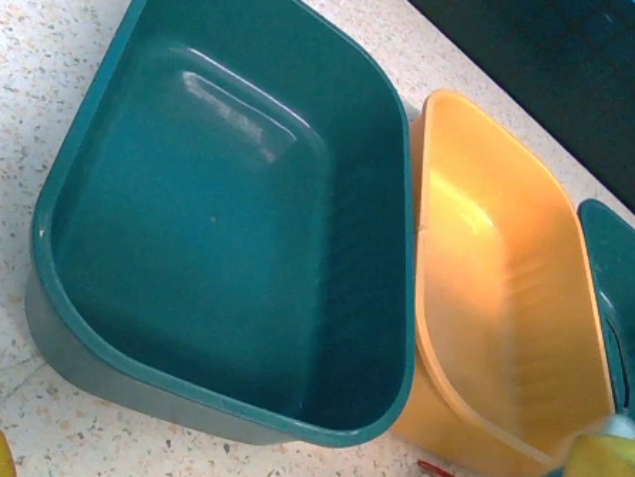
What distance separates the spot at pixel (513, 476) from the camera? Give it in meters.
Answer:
Roughly 0.304 meters.
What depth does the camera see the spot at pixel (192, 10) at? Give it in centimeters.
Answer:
Roughly 31.1 centimeters.
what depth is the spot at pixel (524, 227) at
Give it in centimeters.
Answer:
Roughly 45.1 centimeters.
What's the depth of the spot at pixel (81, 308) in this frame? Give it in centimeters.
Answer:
Roughly 22.3 centimeters.
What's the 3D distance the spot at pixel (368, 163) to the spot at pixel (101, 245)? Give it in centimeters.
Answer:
Roughly 16.6 centimeters.
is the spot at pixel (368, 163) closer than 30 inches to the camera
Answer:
Yes.
